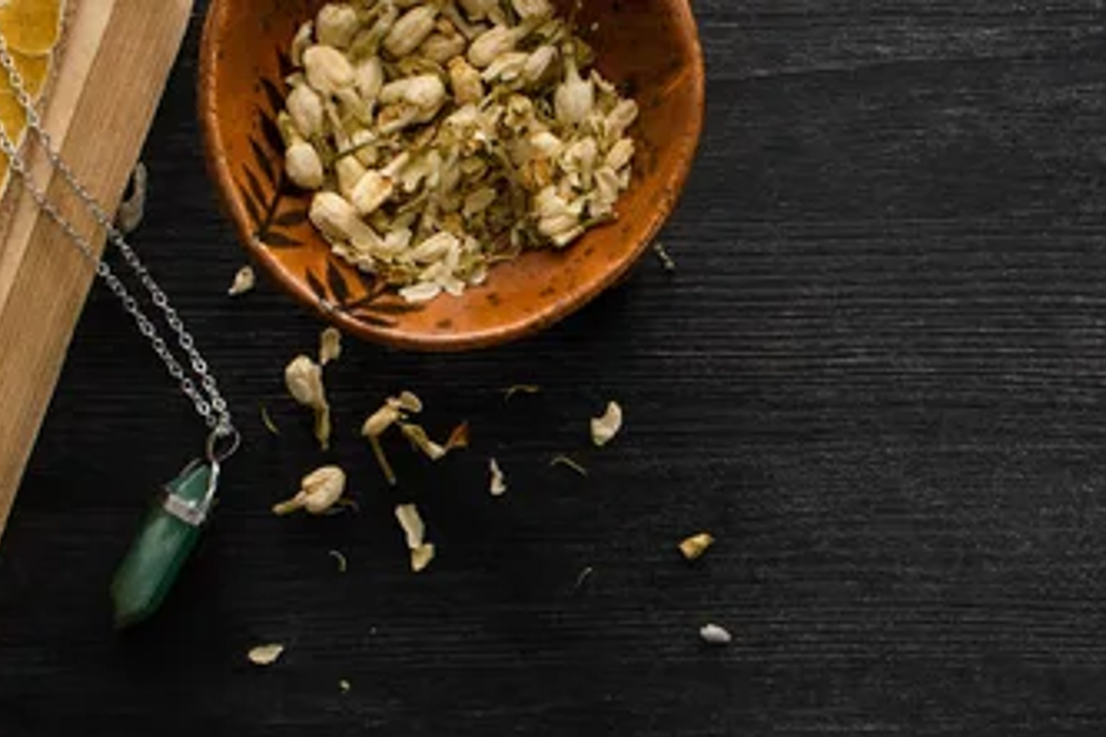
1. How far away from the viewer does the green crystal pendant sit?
56.5 centimeters
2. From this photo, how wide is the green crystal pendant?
1.1 centimeters
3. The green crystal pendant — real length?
3.6 centimeters
